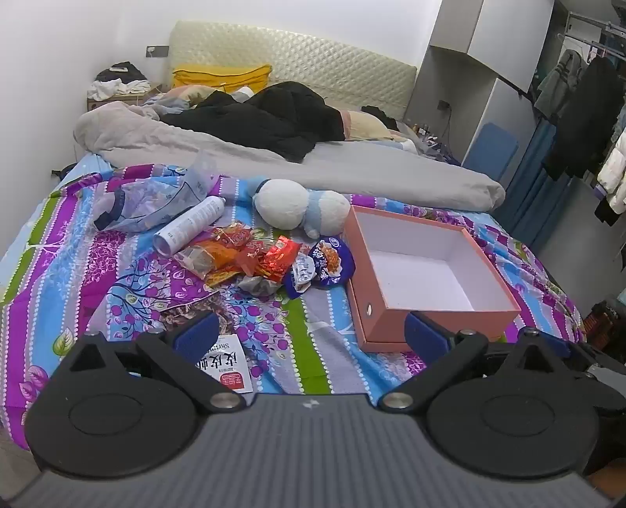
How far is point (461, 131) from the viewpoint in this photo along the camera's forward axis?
2.00 metres

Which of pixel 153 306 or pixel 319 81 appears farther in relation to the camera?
pixel 319 81

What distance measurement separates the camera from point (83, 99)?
1186mm

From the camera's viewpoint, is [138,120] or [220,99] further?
[220,99]

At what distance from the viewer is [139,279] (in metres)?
0.47

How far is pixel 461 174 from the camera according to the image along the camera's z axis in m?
1.20

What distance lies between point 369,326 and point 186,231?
40.3 centimetres

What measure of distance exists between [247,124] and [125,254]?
0.59m

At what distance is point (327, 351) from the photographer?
0.47 meters

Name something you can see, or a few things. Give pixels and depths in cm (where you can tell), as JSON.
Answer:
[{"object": "clothes rack", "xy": [587, 117]}, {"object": "empty pink box", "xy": [426, 269], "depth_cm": 72.7}, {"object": "grey duvet", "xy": [313, 164], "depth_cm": 94.4}, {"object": "blue packet", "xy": [331, 259], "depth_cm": 60.1}, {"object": "crumpled clear plastic bag", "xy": [156, 197]}, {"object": "white spray can", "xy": [192, 224], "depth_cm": 58.5}]

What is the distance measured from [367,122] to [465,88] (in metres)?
1.25

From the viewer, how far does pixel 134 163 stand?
0.72 m

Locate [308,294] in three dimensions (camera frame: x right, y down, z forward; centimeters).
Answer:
(-0.7, 9.7, 56.8)

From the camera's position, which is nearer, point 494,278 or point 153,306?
point 153,306

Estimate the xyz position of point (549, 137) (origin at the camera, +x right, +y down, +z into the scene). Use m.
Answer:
(2.039, -0.928, 1.771)

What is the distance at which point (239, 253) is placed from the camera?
555 millimetres

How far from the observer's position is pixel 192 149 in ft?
2.61

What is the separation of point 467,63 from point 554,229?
1.59 meters
